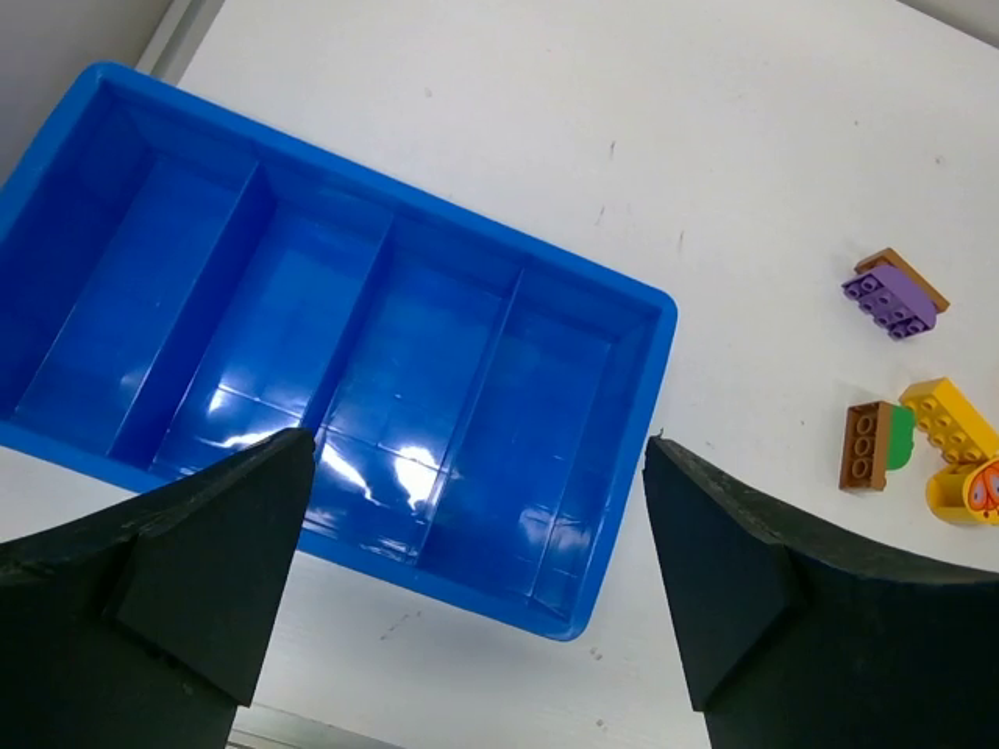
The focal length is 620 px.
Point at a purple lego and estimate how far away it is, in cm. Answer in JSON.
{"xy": [885, 295], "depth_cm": 45.0}
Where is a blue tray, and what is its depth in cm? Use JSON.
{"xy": [216, 284], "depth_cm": 35.0}
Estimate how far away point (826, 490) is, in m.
0.439
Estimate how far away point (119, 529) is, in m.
0.085
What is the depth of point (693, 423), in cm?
43.0
